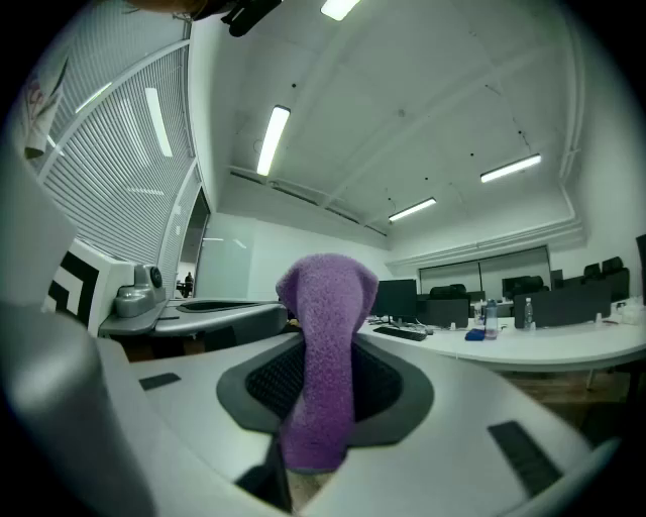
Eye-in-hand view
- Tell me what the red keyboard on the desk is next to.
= The keyboard on the desk is black, not red.
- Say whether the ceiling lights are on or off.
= on
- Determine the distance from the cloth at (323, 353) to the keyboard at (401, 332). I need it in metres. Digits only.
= 1.29
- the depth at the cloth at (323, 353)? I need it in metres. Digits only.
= 0.08
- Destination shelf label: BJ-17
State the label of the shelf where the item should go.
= BJ-17
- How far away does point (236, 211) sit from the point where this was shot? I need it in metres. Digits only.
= 2.95
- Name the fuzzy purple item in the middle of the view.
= a cloth
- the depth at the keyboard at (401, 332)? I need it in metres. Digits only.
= 1.09
